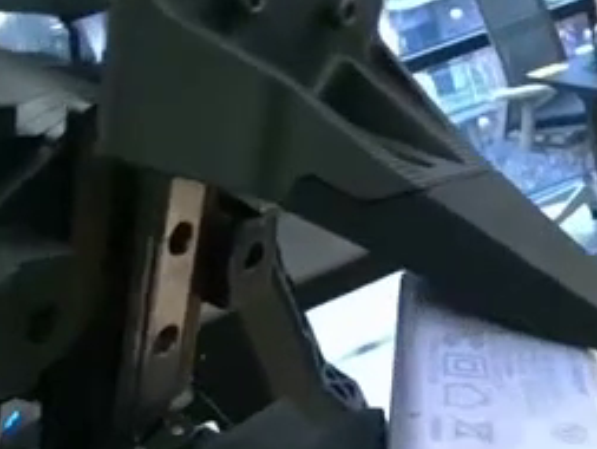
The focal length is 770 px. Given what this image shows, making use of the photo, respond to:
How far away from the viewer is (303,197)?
0.11 m

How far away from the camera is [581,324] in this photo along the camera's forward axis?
93 mm

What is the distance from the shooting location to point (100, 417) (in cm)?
14.0

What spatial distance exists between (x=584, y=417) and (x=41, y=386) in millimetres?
99

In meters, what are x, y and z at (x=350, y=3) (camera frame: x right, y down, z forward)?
(0.008, -0.032, 0.114)

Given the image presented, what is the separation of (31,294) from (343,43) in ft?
0.20

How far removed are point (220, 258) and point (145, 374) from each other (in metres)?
0.03

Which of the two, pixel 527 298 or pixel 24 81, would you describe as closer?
pixel 527 298

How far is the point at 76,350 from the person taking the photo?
0.14 meters

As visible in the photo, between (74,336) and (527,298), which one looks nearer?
(527,298)

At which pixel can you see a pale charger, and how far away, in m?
[494, 388], 0.084 m

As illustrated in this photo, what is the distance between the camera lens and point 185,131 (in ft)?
0.38

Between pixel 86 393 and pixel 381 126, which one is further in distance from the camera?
pixel 86 393

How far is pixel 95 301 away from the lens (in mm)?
135

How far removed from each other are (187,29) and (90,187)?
1.34 inches

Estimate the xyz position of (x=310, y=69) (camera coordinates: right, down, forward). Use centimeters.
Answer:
(0.2, -2.2, 11.5)

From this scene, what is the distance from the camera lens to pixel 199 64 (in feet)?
0.36

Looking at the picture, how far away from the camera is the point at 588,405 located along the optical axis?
8.1 centimetres
